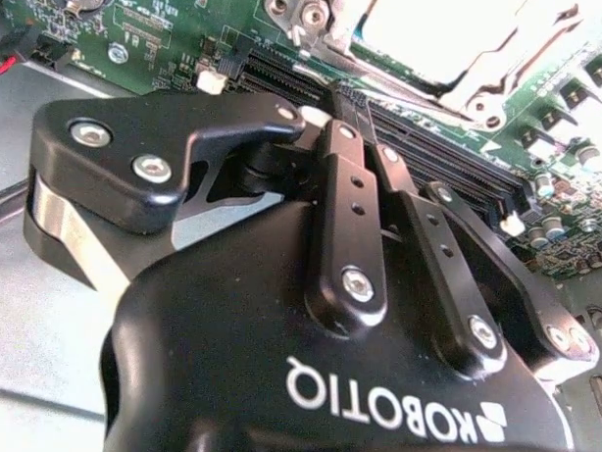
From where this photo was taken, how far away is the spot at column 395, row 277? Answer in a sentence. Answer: It's roughly 3.6 inches from the lens.
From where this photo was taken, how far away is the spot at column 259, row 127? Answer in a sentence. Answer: It's roughly 4.5 inches from the lens.
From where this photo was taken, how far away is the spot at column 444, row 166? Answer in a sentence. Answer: It's roughly 7.6 inches from the lens.
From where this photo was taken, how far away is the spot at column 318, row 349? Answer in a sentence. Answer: It's roughly 2.7 inches from the lens.
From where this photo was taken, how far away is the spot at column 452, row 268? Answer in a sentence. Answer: It's roughly 3.6 inches from the lens.
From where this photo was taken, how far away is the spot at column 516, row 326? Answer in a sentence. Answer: It's roughly 4.0 inches from the lens.
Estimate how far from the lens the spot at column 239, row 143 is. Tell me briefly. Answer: 4.5 inches from the camera.
